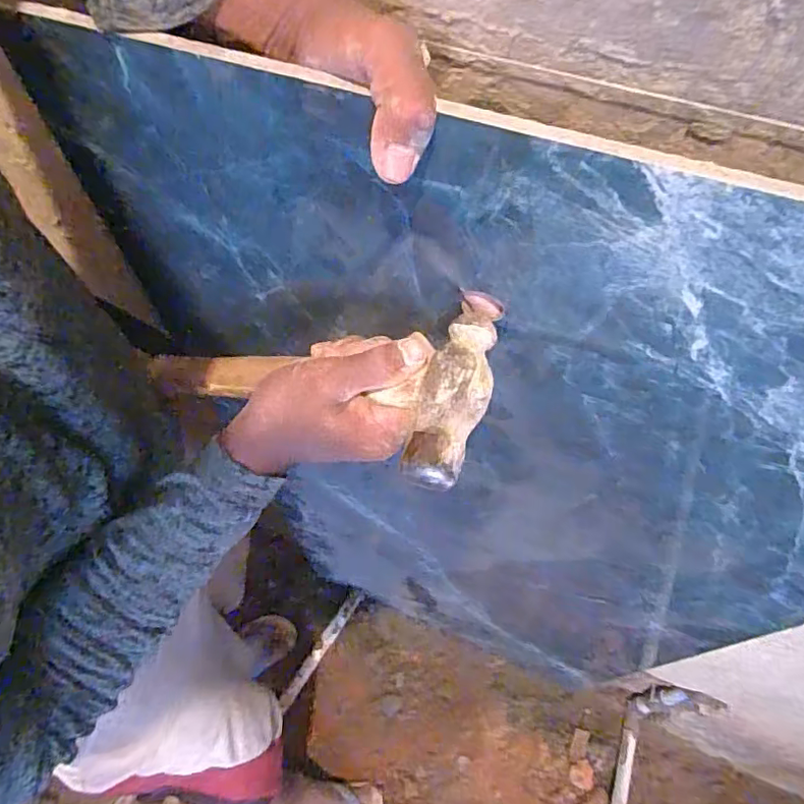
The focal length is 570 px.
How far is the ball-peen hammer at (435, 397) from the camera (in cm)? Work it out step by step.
Edge pixels: (151, 359), (461, 469)
True span across the line of sight ≈ 22.4 cm
Span in pixels = sqrt((461 - 151)^2 + (469 - 359)^2) = 329 px
Depth = focal length * true span / span in pixels = 570 * 22.4 / 329 = 38.8 cm
